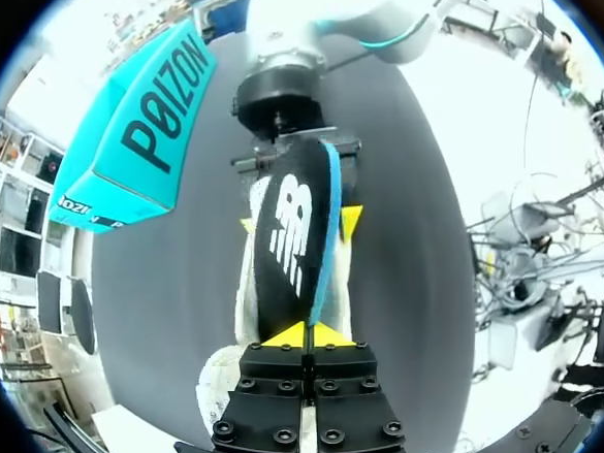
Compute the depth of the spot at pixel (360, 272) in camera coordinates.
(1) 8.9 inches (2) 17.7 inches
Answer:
(1) 8.9 inches
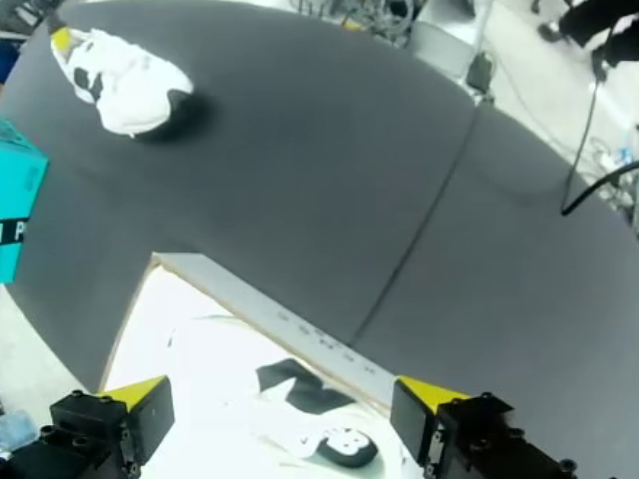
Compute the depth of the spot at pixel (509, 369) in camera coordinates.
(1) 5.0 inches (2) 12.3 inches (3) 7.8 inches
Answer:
(2) 12.3 inches
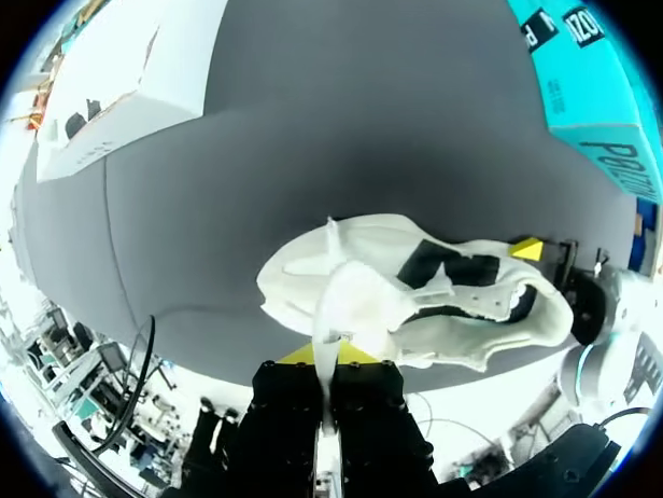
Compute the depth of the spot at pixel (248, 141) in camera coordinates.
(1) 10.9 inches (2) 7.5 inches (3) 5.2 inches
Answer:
(2) 7.5 inches
